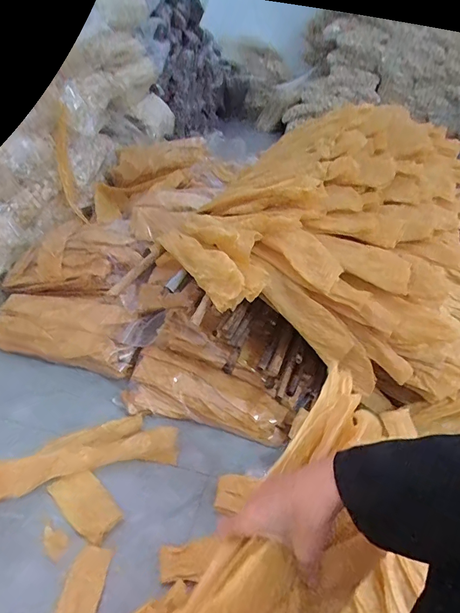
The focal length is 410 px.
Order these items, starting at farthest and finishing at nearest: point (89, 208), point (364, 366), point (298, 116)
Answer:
1. point (298, 116)
2. point (89, 208)
3. point (364, 366)

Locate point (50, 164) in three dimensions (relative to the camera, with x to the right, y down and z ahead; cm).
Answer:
(-52.4, -41.4, 121.0)

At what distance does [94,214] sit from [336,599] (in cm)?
127.5

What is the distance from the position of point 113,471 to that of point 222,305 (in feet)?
1.306

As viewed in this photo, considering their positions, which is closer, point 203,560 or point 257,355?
point 203,560

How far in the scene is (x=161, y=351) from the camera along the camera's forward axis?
0.941m

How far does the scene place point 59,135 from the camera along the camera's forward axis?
1.236 meters

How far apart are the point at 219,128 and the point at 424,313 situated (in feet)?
7.744

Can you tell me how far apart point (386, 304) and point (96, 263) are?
673mm

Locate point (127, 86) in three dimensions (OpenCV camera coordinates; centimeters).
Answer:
(-38.4, -82.5, 155.4)

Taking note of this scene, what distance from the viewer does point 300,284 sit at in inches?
30.19

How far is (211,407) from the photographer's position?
0.872m

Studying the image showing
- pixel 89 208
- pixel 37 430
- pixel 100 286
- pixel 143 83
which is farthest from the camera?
pixel 143 83

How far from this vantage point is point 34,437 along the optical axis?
2.851 feet

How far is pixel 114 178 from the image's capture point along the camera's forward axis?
1475 millimetres

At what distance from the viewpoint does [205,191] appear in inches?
48.32

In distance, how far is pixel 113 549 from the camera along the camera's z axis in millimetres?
697

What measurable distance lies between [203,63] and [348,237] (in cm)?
209.9

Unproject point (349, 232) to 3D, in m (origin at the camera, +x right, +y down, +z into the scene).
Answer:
(0.230, -0.143, 0.801)

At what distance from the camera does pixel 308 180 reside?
82.0 centimetres

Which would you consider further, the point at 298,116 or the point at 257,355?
the point at 298,116

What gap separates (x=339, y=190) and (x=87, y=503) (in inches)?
31.07

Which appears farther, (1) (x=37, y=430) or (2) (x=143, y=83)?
(2) (x=143, y=83)
